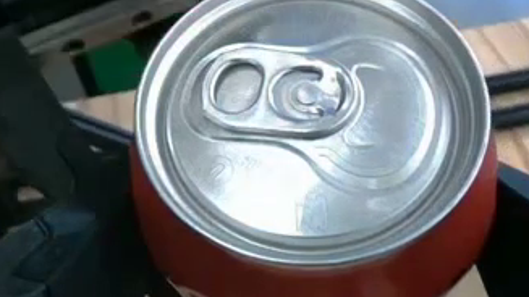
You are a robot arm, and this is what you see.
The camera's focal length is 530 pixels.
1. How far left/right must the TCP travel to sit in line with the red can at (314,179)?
left 0.5 cm
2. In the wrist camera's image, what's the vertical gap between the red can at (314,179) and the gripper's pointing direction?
up 1.7 cm
